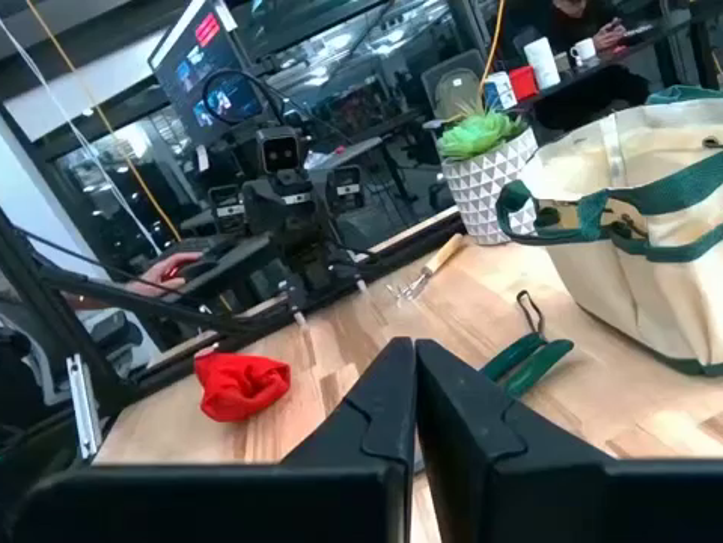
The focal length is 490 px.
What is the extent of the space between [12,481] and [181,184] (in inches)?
120.29

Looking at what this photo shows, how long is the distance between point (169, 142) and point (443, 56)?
6.874 feet

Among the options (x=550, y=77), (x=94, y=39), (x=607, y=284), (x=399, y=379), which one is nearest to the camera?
(x=399, y=379)

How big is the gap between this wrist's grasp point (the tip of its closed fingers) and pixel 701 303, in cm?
25.5

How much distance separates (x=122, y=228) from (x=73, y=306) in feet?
10.399

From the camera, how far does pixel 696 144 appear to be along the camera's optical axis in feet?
1.197

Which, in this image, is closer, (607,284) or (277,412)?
(607,284)

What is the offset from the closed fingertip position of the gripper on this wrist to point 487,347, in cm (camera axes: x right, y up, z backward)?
(10.6, -5.3, -35.0)

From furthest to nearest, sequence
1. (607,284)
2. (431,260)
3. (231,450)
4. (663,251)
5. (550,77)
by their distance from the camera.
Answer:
(550,77) > (431,260) > (231,450) > (607,284) > (663,251)

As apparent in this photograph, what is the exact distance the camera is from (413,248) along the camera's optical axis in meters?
0.779

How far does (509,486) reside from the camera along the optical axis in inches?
2.07

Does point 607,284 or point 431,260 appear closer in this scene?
point 607,284

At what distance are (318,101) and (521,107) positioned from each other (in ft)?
5.765

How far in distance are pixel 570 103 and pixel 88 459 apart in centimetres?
263.1

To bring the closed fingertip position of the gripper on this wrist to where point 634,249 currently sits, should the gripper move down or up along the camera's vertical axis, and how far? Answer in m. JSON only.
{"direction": "up", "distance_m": 0.032}

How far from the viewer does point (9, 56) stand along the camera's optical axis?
3262 millimetres

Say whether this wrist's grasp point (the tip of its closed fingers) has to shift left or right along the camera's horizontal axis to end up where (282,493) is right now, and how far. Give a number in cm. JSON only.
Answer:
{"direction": "left", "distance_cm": 1.9}

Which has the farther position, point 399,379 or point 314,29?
point 314,29

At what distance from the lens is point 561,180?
410 millimetres

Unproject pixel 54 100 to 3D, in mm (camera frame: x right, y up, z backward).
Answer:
(-2061, 1150, -3327)

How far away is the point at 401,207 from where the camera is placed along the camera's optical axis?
3.450 meters

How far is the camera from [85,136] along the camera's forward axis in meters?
3.419

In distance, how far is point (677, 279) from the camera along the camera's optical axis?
28.1 cm

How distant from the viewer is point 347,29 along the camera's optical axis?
3.532m

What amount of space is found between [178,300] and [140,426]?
0.477m

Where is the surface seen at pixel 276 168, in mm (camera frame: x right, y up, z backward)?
(-103, 126, -603)

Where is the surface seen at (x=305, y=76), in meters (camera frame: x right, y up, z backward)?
(-0.408, 1.419, -3.574)
